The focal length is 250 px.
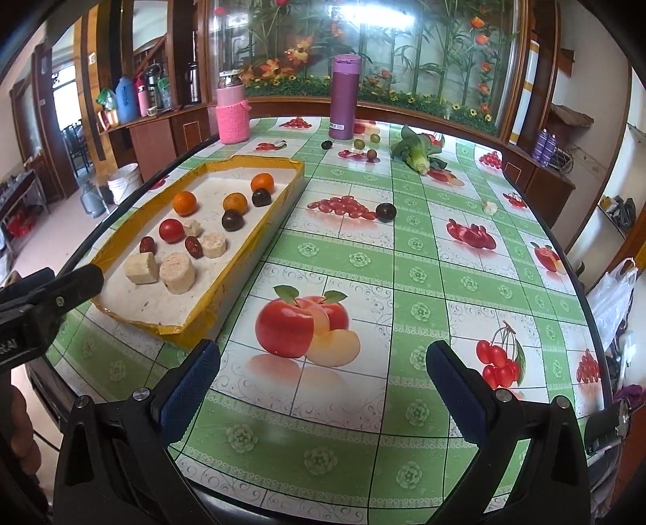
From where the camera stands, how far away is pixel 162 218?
0.302 m

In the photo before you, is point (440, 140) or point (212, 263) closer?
point (212, 263)

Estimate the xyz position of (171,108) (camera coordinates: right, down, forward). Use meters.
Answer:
(-0.965, -1.042, 1.137)

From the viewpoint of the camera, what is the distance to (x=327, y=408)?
0.161 m

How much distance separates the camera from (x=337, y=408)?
162 millimetres

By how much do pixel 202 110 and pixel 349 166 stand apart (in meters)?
1.314

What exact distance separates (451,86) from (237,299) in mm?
1515

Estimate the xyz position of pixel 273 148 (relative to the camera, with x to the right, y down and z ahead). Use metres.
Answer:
(-0.103, -0.262, 0.485)

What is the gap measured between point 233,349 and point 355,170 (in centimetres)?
36.3

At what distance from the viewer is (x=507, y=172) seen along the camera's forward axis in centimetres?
107.8

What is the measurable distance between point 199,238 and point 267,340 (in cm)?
16.2

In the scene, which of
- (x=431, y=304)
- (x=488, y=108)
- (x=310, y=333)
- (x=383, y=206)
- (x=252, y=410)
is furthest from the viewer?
(x=488, y=108)

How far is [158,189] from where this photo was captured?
36.6 centimetres

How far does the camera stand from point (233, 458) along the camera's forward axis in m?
0.128

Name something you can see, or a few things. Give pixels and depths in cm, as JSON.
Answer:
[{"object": "purple flask", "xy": [344, 97], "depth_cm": 46.9}, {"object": "pink bottle", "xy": [233, 117], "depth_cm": 46.4}, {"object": "tray", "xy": [248, 259], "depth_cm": 21.5}, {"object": "leafy vegetable", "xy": [420, 154], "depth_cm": 42.7}]

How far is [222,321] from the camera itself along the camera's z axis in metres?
0.194

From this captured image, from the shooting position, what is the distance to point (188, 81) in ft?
3.555

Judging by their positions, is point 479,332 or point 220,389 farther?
point 479,332
